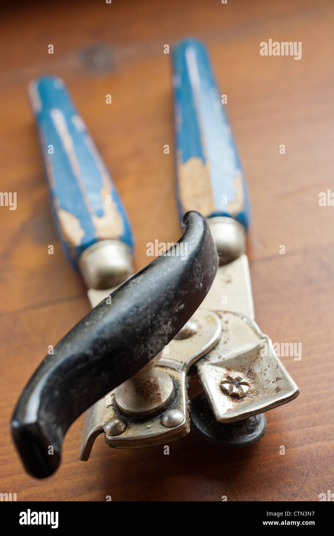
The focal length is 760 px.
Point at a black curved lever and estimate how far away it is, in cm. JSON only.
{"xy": [112, 344], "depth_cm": 18.5}
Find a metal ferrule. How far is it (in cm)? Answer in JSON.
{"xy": [227, 238], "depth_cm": 26.7}
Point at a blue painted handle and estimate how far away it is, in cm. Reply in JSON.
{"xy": [204, 140], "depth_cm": 29.7}
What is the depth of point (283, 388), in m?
0.213
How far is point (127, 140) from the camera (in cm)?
36.2
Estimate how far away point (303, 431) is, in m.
0.229
